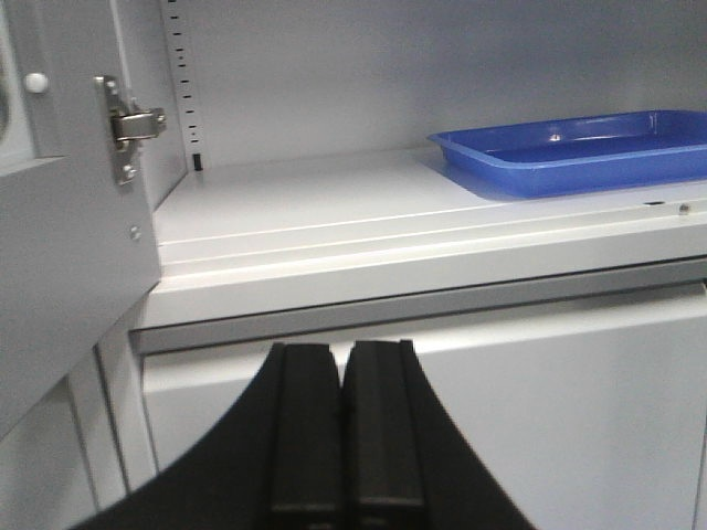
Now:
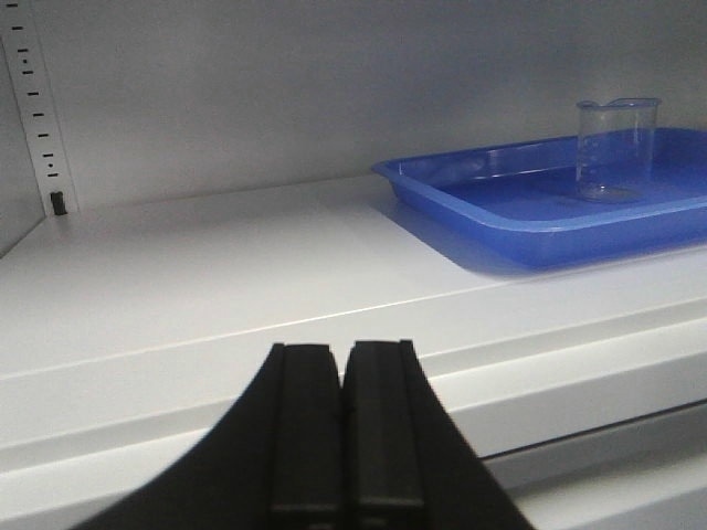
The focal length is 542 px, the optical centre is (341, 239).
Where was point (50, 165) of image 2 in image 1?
[193, 133]
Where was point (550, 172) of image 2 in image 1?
[575, 144]
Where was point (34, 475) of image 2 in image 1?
[232, 271]
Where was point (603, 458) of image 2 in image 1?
[549, 298]
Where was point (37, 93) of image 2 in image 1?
[187, 81]
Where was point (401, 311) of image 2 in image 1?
[433, 216]
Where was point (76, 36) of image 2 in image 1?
[216, 39]
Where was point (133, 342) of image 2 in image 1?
[270, 227]
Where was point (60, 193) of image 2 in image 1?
[199, 155]
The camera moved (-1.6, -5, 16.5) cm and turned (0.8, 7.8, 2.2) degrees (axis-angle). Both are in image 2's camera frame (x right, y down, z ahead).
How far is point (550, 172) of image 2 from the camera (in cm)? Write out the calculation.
Same point in image 1: (575, 144)
Lens distortion: small
Without the rotation = (575, 144) rotated by (-0.8, -7.8, -2.2) degrees = (488, 149)
Shift in x = 488 - 550 = -62 px
Pixels from centre = 488 - 341 = 147 px
Depth = (focal length × move right - pixels from centre × move ahead) / shift = (542 × (-1.6) - 147 × 16.5) / (-62) = (-867.2 - 2425.5) / (-62) = -3292.7 / (-62) = 53.1 cm
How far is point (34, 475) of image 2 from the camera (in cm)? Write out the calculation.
Same point in image 1: (232, 271)
Lens distortion: small
Without the rotation = (232, 271) rotated by (-0.8, -7.8, -2.2) degrees = (154, 286)
Shift in y = 286 - 475 = -189 px
Pixels from centre = 286 - 239 = 47 px
Depth = (focal length × move down - pixels from centre × move ahead) / shift = (542 × (-5) - 47 × 16.5) / (-189) = (-2710 - 775.5) / (-189) = -3485.5 / (-189) = 18.4 cm
